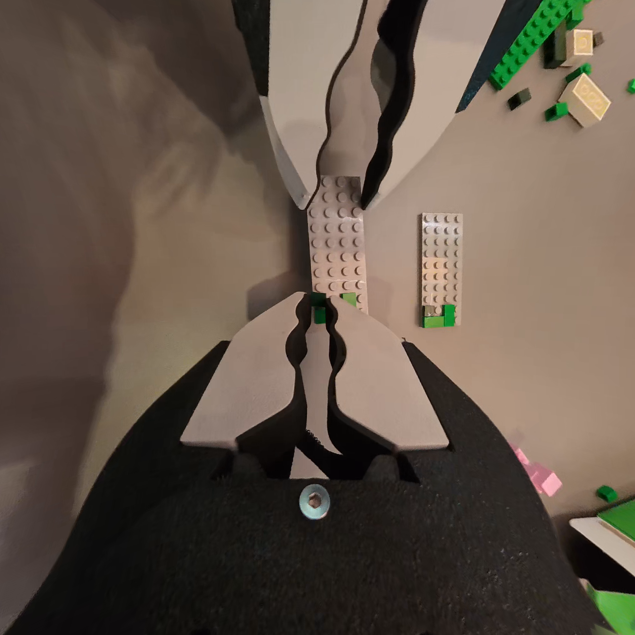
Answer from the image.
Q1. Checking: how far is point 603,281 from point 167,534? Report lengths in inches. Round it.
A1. approx 13 inches

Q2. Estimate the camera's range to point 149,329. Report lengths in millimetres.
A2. About 161 millimetres from the camera.

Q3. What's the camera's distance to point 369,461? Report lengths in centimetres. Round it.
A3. Point 369,461 sits about 7 centimetres away.

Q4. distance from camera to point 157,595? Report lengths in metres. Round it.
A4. 0.04 metres from the camera.

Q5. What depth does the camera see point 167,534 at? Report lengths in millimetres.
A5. The camera is 45 millimetres from point 167,534.

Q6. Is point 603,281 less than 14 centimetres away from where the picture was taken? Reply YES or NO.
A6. NO

